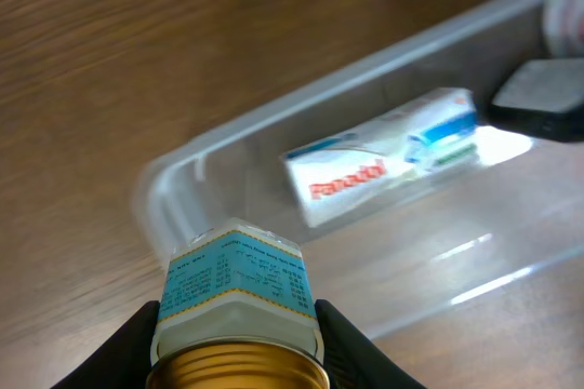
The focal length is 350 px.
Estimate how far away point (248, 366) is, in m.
0.071
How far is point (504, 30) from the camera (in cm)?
24.0
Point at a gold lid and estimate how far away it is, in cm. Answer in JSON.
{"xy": [224, 362], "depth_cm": 7.0}
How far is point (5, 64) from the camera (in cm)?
22.3
